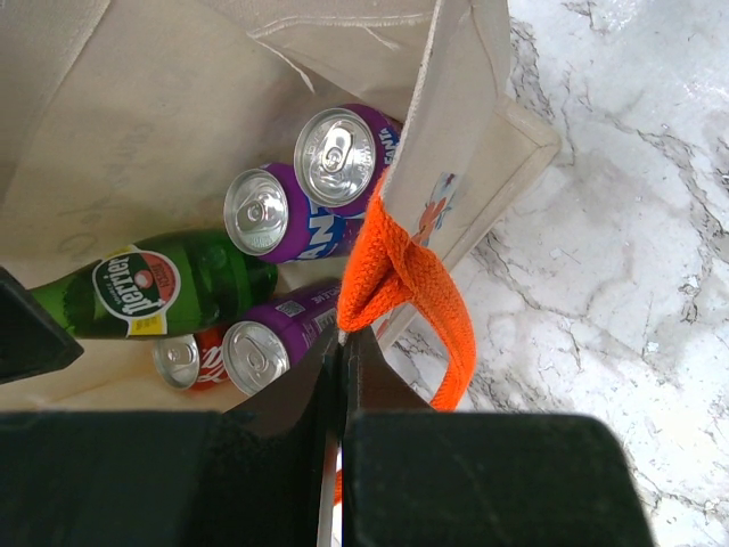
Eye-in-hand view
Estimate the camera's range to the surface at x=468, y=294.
approximately 33.6 centimetres

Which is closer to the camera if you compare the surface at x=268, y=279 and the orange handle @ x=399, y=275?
the orange handle @ x=399, y=275

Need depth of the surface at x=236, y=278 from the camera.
approximately 30.0 centimetres

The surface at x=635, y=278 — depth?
approximately 28.1 centimetres

